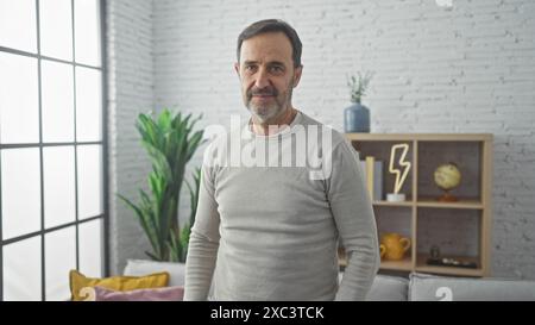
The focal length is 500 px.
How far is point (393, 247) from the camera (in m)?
3.033
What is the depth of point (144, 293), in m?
1.983
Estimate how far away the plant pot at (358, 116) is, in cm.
305.1
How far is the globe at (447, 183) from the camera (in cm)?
297.1
